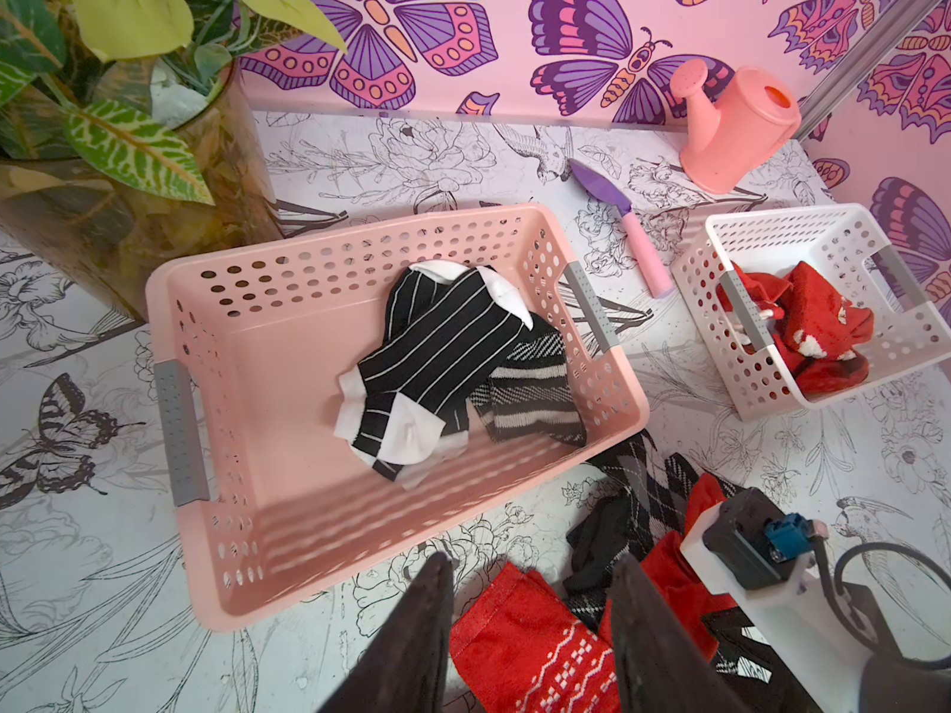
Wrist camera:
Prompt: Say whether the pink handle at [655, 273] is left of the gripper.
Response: No.

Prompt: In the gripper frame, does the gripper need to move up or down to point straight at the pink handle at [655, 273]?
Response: You'd move down.

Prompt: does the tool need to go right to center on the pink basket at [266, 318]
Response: No.

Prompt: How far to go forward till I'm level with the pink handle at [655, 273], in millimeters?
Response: I'd say 386 millimeters.

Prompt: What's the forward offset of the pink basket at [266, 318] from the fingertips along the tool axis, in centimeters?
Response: Around 24 centimeters forward.

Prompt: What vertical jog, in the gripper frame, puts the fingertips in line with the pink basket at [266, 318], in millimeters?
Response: Move 39 millimeters down.

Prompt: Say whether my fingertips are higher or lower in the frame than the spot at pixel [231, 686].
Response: The fingertips are higher in the frame.

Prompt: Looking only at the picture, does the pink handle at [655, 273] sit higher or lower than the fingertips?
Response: In the picture, the pink handle at [655, 273] appears higher than the fingertips.

